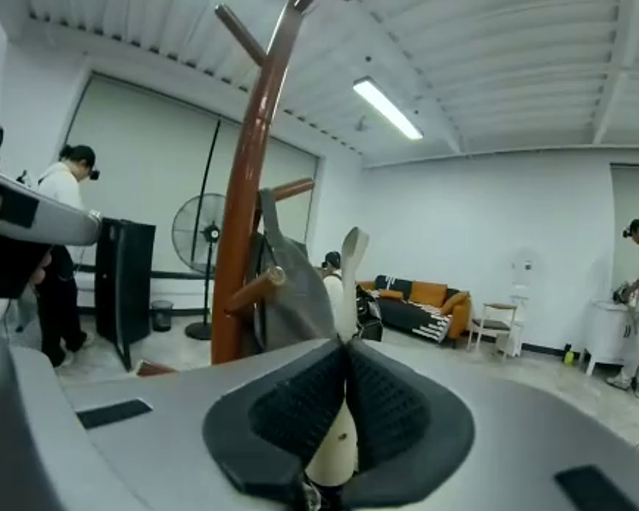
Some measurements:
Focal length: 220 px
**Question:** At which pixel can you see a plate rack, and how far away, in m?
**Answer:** I don't see any plate rack in this image.

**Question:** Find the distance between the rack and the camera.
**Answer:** The depth is 0.25m.

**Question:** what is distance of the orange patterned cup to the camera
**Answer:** I can't find the orange patterned cup in this picture.

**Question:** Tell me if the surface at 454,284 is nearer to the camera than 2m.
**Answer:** no

